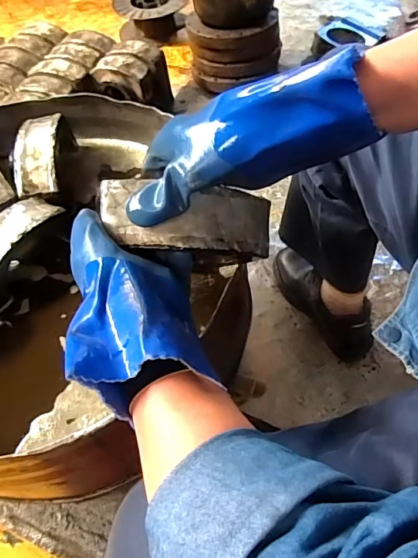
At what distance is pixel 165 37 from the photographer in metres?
1.575

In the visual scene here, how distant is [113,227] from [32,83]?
100.9cm

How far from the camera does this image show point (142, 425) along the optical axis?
0.283 metres

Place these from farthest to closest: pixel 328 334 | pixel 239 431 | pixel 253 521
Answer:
1. pixel 328 334
2. pixel 239 431
3. pixel 253 521

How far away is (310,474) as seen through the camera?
0.776 ft

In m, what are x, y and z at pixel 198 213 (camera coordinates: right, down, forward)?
(-0.008, -0.056, 0.412)

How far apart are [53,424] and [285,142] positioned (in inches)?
16.04

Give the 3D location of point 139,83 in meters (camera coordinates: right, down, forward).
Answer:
(-0.176, -0.498, 1.222)

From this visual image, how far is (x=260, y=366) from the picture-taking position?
0.871m

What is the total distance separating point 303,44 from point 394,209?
1153 millimetres

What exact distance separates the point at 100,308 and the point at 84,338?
0.031 m

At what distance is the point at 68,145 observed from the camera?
789mm

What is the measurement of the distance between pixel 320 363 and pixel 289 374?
0.067 m

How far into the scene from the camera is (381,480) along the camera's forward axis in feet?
0.981

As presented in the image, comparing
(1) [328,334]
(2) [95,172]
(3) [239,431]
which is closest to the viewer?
(3) [239,431]

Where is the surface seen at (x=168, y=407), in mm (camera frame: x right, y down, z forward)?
(-24, 82, 278)

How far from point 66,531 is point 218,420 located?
0.639 metres

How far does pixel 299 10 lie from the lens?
1.633 m

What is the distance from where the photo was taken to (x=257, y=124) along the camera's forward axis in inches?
13.50

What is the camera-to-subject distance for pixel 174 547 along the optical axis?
0.731 feet

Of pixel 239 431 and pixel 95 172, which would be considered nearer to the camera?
pixel 239 431

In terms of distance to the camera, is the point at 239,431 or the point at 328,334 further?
the point at 328,334
